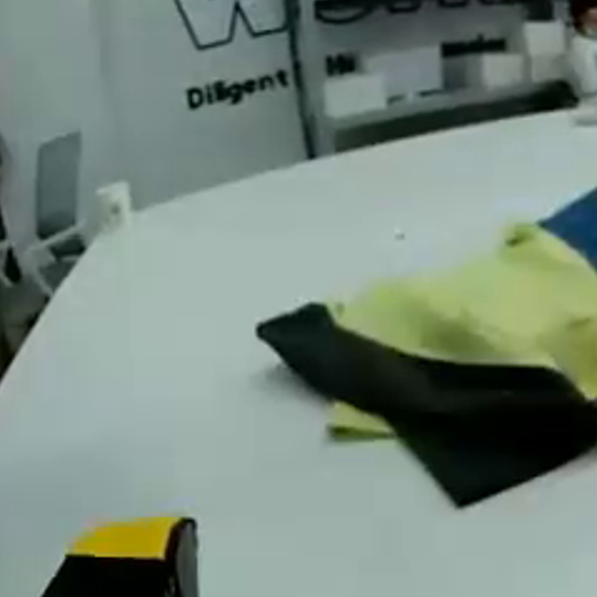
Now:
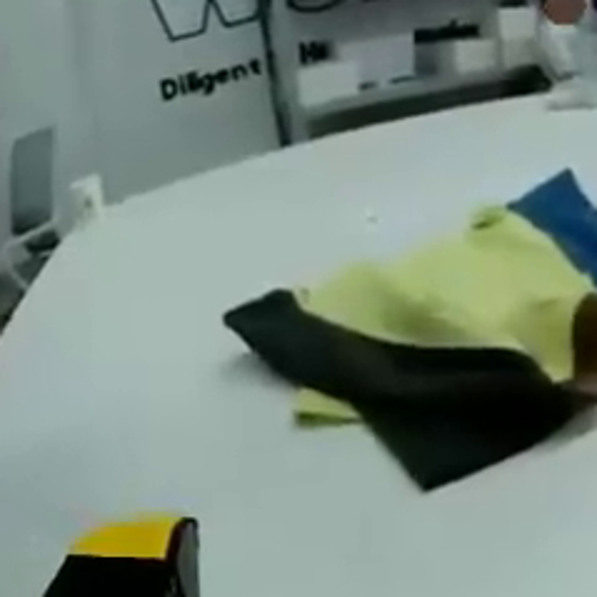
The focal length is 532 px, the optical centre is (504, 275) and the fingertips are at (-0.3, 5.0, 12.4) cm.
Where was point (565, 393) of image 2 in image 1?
out of view
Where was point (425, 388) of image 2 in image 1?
[459, 404]
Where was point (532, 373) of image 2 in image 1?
[566, 392]
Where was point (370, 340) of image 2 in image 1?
[406, 356]
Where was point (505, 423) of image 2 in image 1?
[538, 441]
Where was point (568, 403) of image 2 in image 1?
out of view
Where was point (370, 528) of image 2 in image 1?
[397, 541]
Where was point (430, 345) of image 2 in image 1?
[466, 362]
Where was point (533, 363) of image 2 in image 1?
[567, 381]
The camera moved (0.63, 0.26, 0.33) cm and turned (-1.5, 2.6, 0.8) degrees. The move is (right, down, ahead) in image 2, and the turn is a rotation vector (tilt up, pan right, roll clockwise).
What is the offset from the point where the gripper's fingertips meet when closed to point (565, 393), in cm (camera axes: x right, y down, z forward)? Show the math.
Same point in image 1: out of view, so can't triangulate
Estimated depth ~ 26.4 cm
Right of the camera ~ 3.1 cm
Down from the camera ~ 6.0 cm
Offset = (right, down, depth) - fingertips = (3.1, 6.0, 26.4) - (-0.3, 5.0, 12.4) = (3.4, 1.0, 14.0) cm
Would the fingertips close on that exact spot? no
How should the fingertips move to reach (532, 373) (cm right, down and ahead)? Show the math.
Same point in image 1: (566, 392)
Lens distortion: too large to triangulate
Estimated depth ~ 26.9 cm
Right of the camera = (x - centre x) * depth / focal length = (532 - 504) * 26.9 / 532 = 1.4 cm
Down from the camera = (y - centre y) * depth / focal length = (373 - 275) * 26.9 / 532 = 5.0 cm
Offset = (right, down, depth) - fingertips = (1.4, 5.0, 26.9) - (-0.3, 5.0, 12.4) = (1.7, 0.0, 14.5) cm
Would the fingertips close on that exact spot? no
